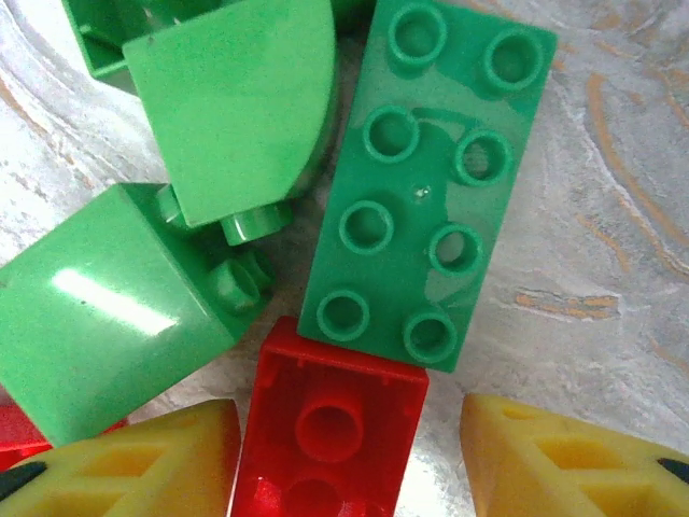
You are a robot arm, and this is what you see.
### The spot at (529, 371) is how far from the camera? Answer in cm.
10.0 centimeters

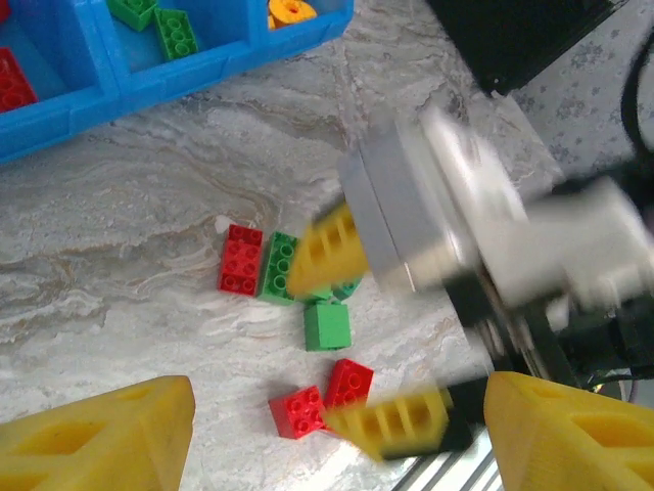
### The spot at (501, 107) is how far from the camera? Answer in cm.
67.6 centimeters

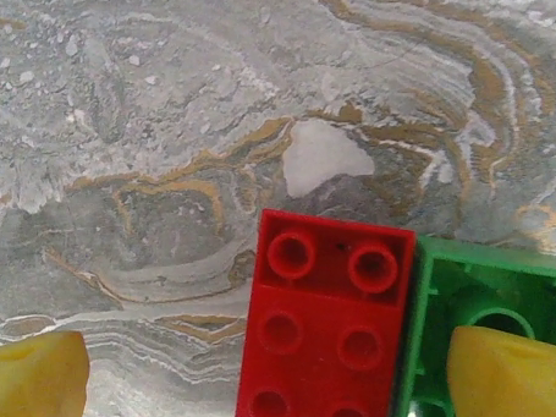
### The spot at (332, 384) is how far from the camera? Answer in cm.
10.2 centimeters

